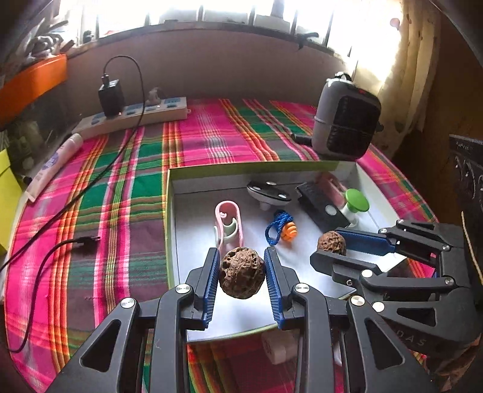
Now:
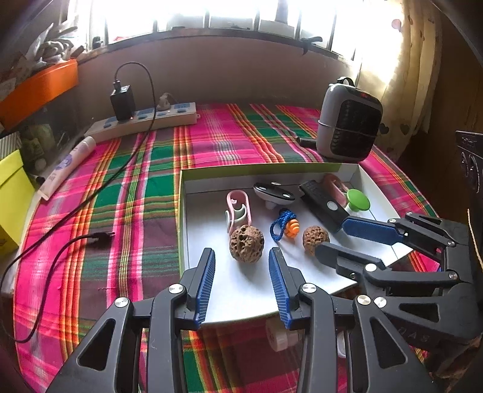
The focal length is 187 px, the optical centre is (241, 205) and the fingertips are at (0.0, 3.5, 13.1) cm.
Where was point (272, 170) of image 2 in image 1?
[266, 168]
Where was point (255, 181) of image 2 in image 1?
[248, 180]
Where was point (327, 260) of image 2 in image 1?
[322, 267]
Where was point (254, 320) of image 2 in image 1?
[251, 334]
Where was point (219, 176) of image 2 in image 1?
[210, 175]
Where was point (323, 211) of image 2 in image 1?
[320, 215]
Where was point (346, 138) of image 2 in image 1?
[343, 135]
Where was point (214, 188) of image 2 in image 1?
[204, 188]
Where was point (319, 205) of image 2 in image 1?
[317, 209]
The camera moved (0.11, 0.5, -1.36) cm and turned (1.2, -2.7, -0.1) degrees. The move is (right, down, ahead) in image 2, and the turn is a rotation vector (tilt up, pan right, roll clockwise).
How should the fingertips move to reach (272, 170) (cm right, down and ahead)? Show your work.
In image 1: (266, 168)
Lens distortion: small
Without the rotation = (266, 168) rotated by (-1.2, 2.7, 0.1) degrees = (275, 172)
Shift in x = 275 - 272 = 3 px, too small to triangulate
Estimated depth ~ 20.6 cm
Right of the camera ~ 3.5 cm
Down from the camera ~ -4.0 cm
From the fingertips = (right, down, depth) - fingertips = (3.5, -4.0, 20.6) - (0.0, 3.5, 13.1) = (3.5, -7.5, 7.5) cm
Between the fingers? no
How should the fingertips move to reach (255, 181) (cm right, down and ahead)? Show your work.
In image 1: (248, 180)
Lens distortion: small
Without the rotation = (248, 180) rotated by (-1.2, 2.7, 0.1) degrees = (257, 184)
Shift in y = 184 - 181 = 3 px, too small to triangulate
Estimated depth ~ 21.1 cm
Right of the camera = (x - centre x) * depth / focal length = (255 - 241) * 21.1 / 187 = 1.6 cm
Down from the camera = (y - centre y) * depth / focal length = (181 - 205) * 21.1 / 187 = -2.7 cm
From the fingertips = (right, down, depth) - fingertips = (1.6, -2.7, 21.1) - (0.0, 3.5, 13.1) = (1.6, -6.2, 8.0) cm
Between the fingers? no
